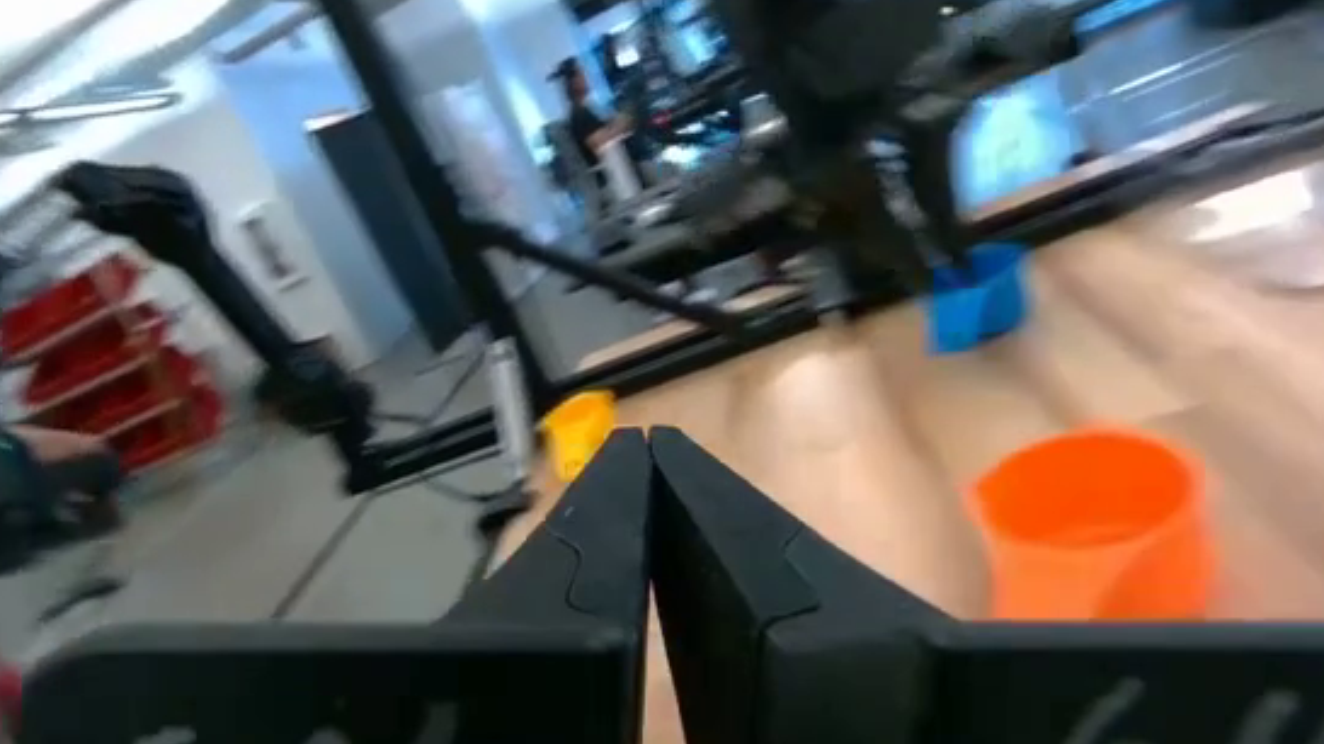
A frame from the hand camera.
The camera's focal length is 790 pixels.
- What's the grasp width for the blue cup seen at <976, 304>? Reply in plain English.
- Side to side, the width of the blue cup seen at <976, 304> is about 0.071 metres.
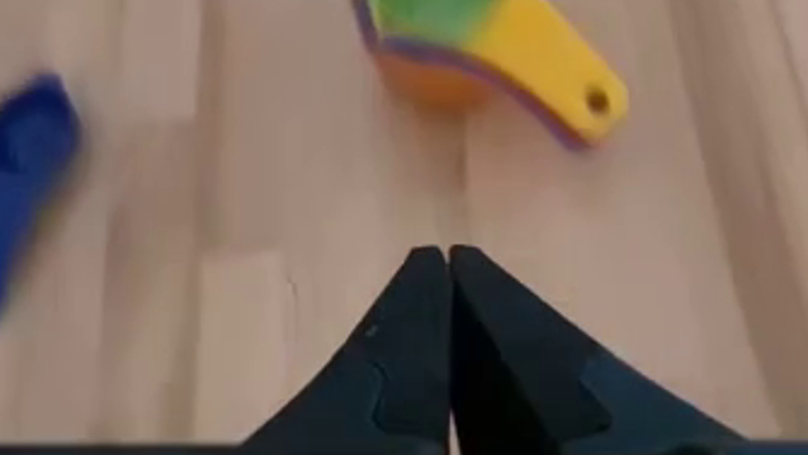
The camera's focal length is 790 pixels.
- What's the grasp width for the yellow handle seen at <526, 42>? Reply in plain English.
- Side to side, the width of the yellow handle seen at <526, 42> is about 0.034 metres.
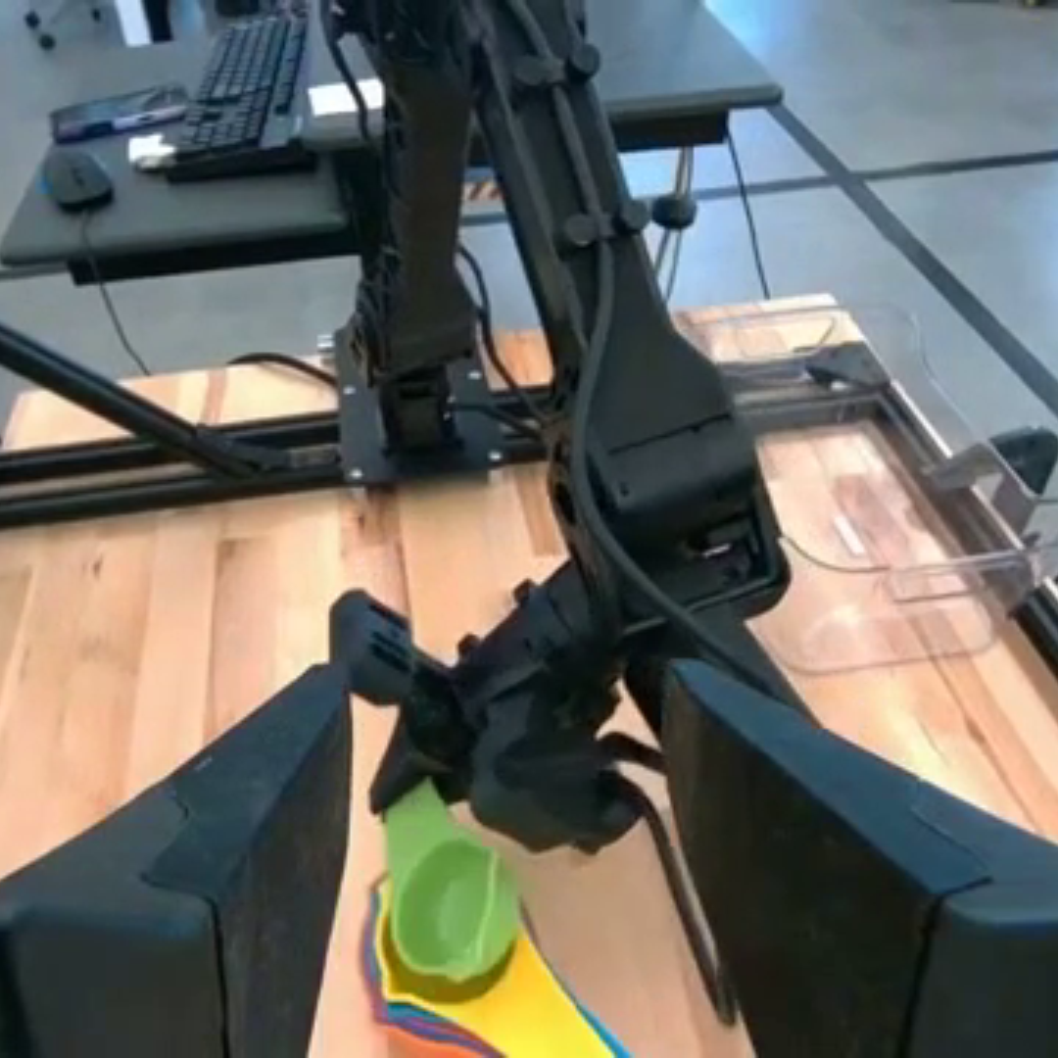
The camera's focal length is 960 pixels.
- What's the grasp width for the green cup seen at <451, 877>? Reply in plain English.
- Side to side, the width of the green cup seen at <451, 877> is about 0.058 metres.
